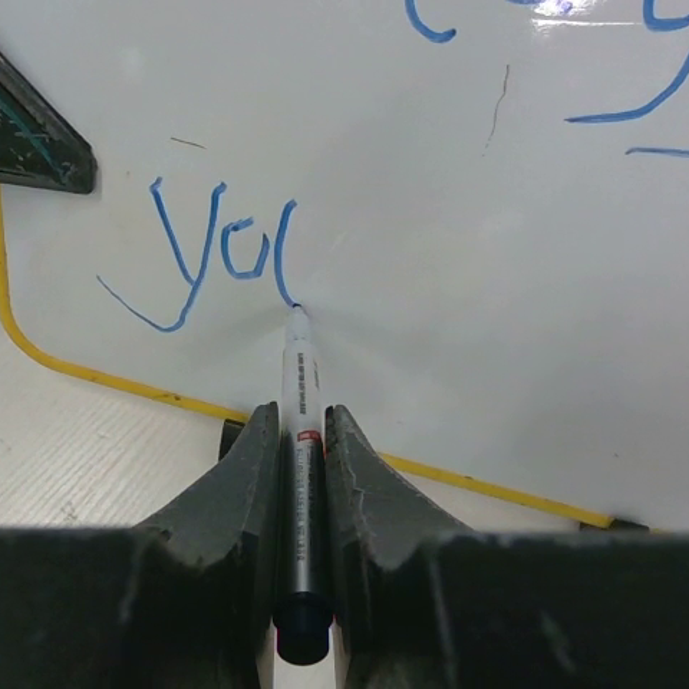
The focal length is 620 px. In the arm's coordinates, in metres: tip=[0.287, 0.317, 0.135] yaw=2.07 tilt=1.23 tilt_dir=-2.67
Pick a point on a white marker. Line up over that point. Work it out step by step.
White marker: at (299, 385)
Where the gripper would land: (304, 416)
Offset right in the picture ≈ -0.001 m
Offset up in the picture ≈ 0.009 m
Picture right, in the arm's axes = (cos(yaw), sin(yaw)) = (cos(2.07), sin(2.07)) = (-0.479, 0.878)
Picture up, in the arm's axes = (-sin(yaw), cos(yaw)) = (-0.878, -0.479)
Move = offset right · picture right + offset up · picture up = -0.001 · (-0.479, 0.878) + 0.009 · (-0.878, -0.479) = (-0.007, -0.005) m
Target = tip + move = (0.287, 0.317) + (-0.007, -0.005) = (0.280, 0.312) m
Length of the move = √((-0.007)² + (-0.005)²) = 0.009 m
Lined up to begin with (within 0.02 m)? 0.009 < 0.02, so yes
